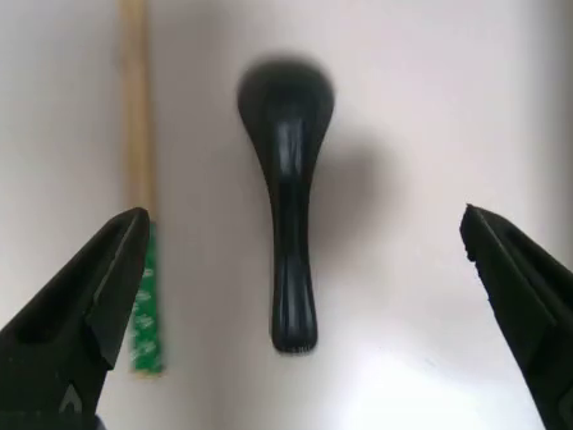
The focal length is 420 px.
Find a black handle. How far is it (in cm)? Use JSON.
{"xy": [285, 94], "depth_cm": 19.1}
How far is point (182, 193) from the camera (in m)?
0.210
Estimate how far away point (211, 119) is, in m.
0.214
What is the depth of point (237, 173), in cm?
21.2
